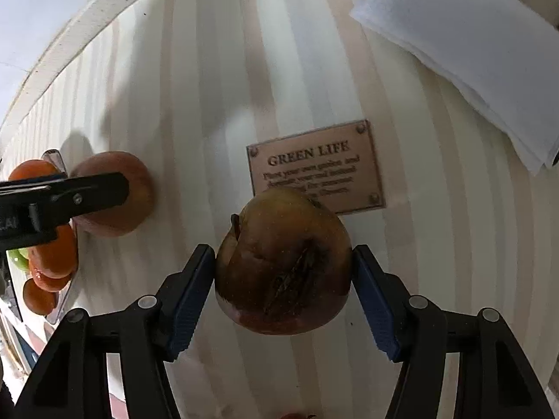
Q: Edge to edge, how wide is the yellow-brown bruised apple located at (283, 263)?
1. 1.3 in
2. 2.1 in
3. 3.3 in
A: 2. 2.1 in
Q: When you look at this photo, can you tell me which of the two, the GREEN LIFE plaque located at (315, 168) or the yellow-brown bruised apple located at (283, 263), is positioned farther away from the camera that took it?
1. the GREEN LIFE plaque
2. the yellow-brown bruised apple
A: 1. the GREEN LIFE plaque
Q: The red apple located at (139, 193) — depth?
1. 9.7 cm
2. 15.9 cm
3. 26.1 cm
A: 2. 15.9 cm
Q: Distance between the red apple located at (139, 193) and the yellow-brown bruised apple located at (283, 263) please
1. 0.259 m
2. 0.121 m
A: 2. 0.121 m
